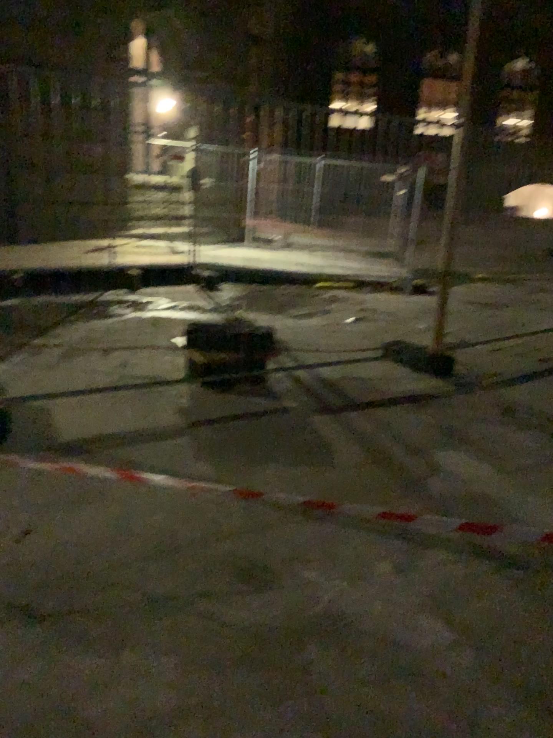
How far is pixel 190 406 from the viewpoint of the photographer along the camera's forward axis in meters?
3.92

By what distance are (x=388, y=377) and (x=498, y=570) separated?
2.41 metres

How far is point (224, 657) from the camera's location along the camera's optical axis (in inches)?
73.1

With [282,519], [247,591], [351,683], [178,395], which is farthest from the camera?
[178,395]

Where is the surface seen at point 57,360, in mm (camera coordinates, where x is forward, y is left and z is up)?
(4691, 1667, 4)

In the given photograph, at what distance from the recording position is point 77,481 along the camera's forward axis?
114 inches

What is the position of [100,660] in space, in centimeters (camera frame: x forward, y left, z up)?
(183, 52, -89)

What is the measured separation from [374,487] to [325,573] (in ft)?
2.53

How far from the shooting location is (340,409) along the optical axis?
3984 millimetres

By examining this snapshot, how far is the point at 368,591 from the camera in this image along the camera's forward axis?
7.21 feet

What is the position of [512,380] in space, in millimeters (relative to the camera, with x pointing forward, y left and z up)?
(4742, -1836, -152)

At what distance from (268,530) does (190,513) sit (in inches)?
14.2

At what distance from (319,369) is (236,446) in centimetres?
155

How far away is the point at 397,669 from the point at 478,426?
2.24 meters

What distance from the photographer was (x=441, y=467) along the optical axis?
3227 mm

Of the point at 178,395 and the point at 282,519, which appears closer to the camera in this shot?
the point at 282,519

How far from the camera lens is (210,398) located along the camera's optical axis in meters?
4.09

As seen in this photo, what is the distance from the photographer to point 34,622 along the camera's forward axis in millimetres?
1970

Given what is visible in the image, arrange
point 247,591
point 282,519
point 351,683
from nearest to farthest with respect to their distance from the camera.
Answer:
point 351,683 < point 247,591 < point 282,519

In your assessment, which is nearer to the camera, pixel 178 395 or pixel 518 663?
pixel 518 663

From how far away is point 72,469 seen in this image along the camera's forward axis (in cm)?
300

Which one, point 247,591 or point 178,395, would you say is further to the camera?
point 178,395

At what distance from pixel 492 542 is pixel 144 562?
140 cm
